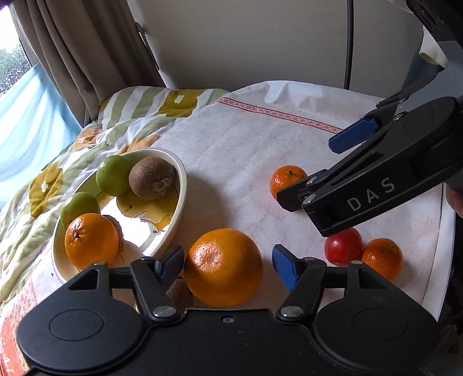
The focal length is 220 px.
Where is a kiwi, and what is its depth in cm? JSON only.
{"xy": [150, 178], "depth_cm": 21.4}
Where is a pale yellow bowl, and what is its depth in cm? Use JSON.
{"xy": [142, 242], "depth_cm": 21.0}
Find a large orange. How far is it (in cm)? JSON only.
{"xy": [90, 238], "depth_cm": 17.1}
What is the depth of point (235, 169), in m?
0.25
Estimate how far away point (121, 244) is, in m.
0.21
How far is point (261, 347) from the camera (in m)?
0.05
